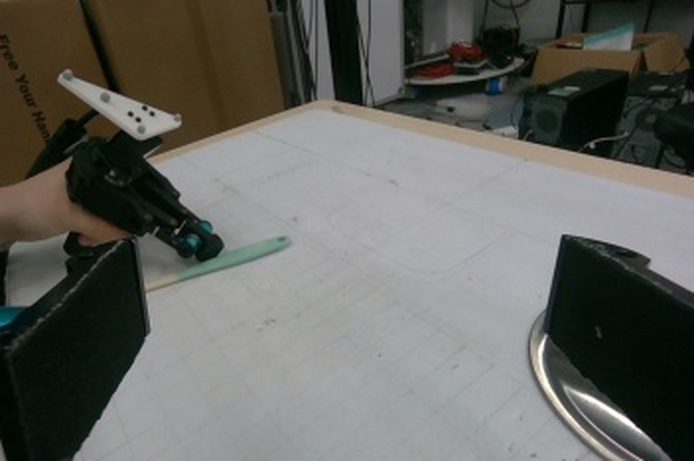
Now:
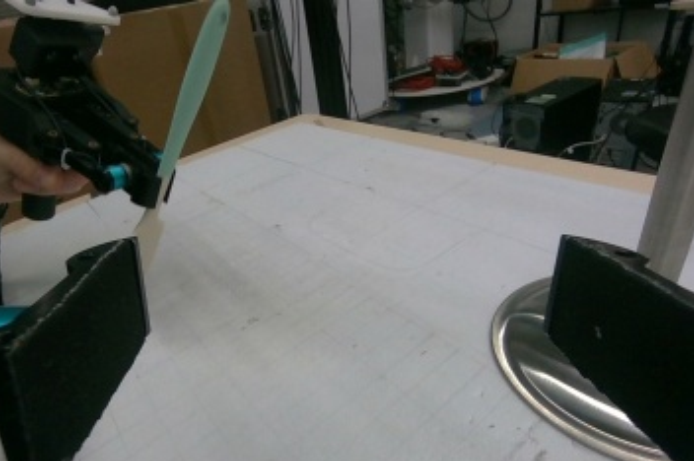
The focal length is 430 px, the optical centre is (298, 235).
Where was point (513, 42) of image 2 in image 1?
[535, 30]
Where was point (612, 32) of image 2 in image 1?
[640, 22]
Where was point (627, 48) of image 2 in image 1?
[656, 40]
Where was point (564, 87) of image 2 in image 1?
[589, 79]
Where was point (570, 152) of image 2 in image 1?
[592, 147]
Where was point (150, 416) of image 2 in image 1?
[161, 423]
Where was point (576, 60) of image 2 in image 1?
[601, 51]
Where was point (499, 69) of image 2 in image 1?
[520, 59]
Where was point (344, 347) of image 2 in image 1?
[368, 356]
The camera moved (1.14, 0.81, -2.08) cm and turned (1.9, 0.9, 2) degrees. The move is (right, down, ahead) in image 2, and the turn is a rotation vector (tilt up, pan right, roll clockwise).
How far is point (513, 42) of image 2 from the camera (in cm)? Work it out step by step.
Match in image 1: (535, 30)
Lens distortion: small
With the camera's turn undone = (535, 30) rotated by (-1.9, -0.9, -2) degrees = (516, 41)
Disparity in x = 516 - 513 = 3 px, too small to triangulate
Estimated depth ~ 323.2 cm
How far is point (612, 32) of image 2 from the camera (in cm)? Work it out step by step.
Match in image 1: (640, 22)
Lens distortion: small
With the camera's turn undone = (640, 22) rotated by (-1.9, -0.9, -2) degrees = (617, 31)
Disparity in x = 617 - 612 = 5 px, too small to triangulate
Estimated depth ~ 289.5 cm
